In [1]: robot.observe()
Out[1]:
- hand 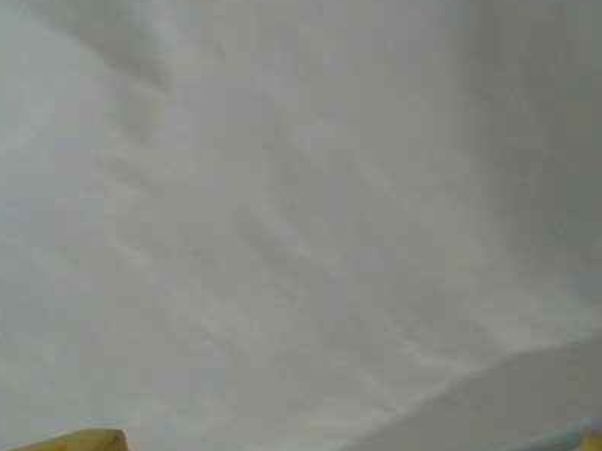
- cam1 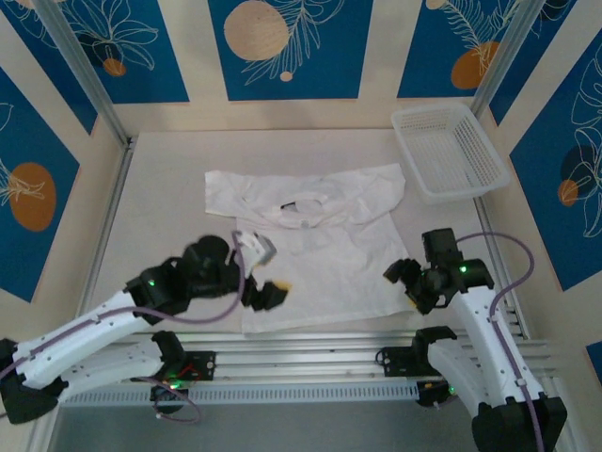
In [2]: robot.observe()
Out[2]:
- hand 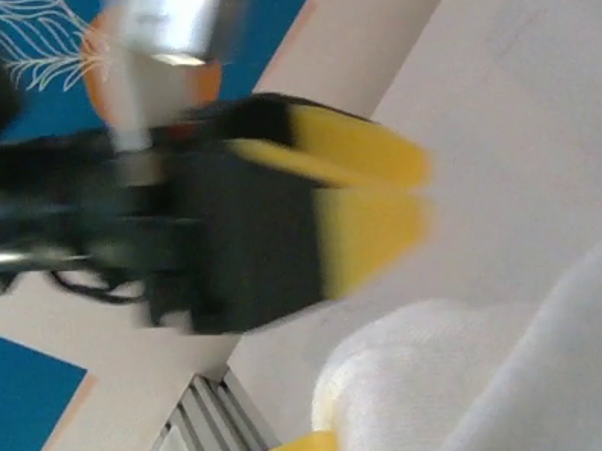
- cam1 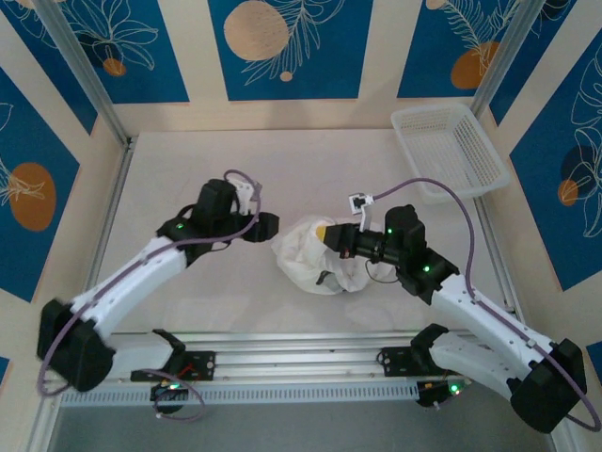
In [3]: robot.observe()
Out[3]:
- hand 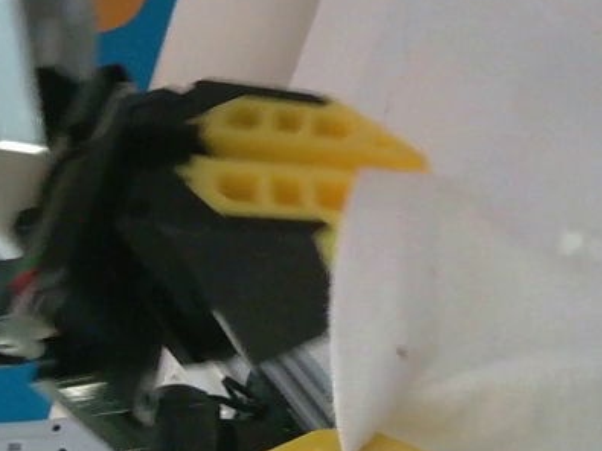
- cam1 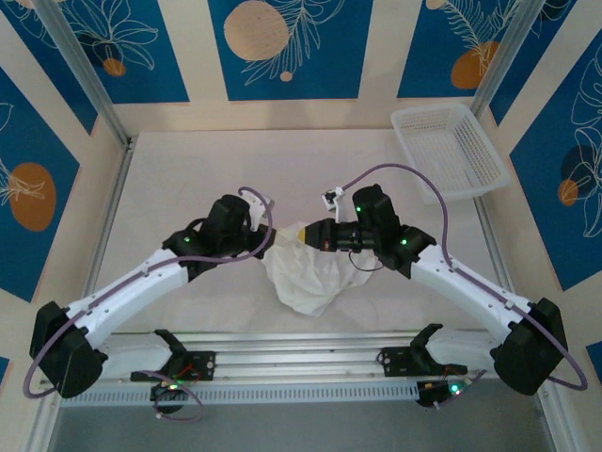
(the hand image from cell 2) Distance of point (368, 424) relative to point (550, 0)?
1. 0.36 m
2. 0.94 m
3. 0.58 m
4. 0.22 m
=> 3
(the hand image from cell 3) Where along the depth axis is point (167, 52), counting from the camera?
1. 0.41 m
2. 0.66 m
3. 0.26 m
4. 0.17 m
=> 2
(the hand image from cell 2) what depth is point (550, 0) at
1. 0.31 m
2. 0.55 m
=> 2
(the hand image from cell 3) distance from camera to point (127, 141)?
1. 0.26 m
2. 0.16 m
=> 2
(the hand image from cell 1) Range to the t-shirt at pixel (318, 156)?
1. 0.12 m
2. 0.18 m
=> 2
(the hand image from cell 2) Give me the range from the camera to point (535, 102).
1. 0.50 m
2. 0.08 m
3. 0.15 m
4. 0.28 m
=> 1
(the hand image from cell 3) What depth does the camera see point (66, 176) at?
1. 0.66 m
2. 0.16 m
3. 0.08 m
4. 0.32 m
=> 2
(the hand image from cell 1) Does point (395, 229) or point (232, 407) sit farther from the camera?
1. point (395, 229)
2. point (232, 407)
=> 2
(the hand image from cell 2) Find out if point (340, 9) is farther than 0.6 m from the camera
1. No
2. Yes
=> 2
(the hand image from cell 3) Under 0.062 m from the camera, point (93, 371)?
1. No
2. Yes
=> 1
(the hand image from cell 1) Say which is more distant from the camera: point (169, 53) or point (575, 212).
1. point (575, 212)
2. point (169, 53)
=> 2
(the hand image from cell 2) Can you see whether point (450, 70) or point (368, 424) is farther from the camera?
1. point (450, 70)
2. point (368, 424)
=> 1
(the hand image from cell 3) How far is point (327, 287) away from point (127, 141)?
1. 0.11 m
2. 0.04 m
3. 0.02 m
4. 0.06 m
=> 4
